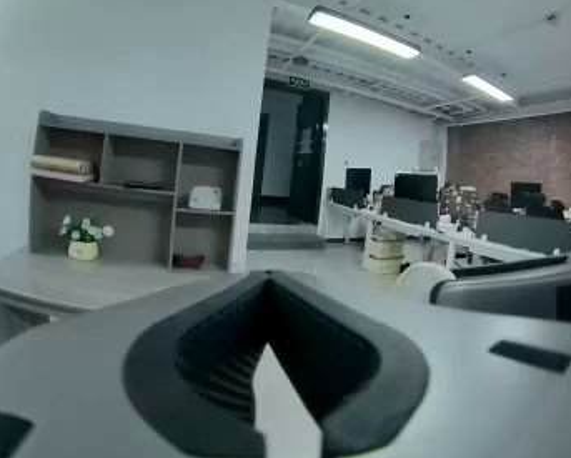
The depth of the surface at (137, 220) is 98.2 cm.
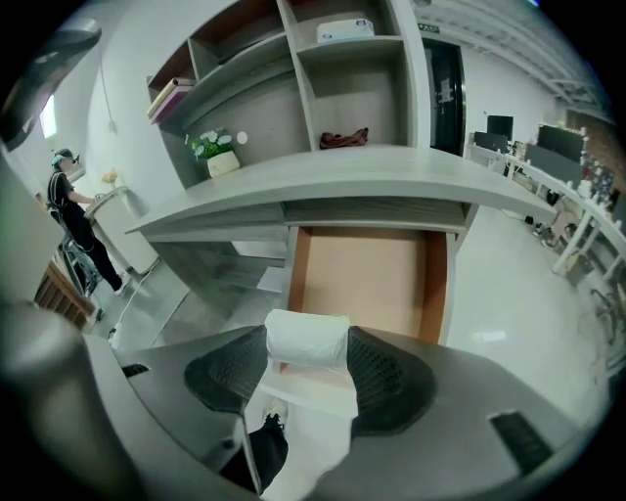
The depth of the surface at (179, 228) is 25.3 cm.
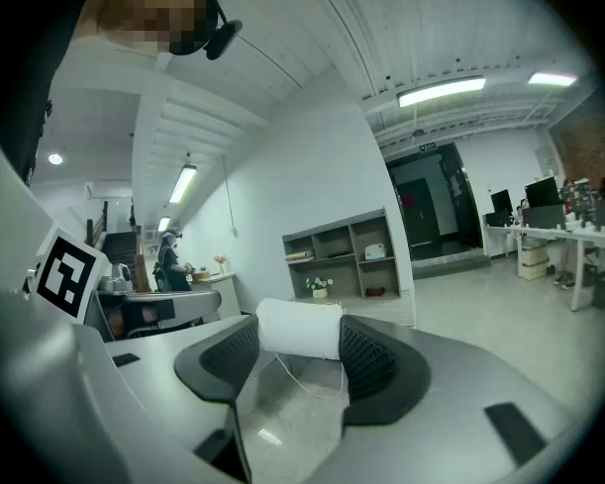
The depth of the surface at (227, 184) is 190.5 cm.
